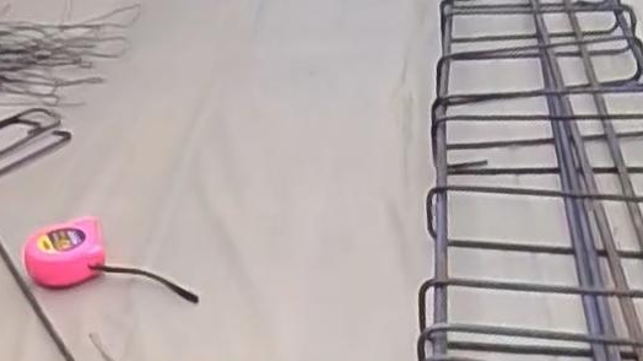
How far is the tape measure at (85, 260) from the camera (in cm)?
95.4
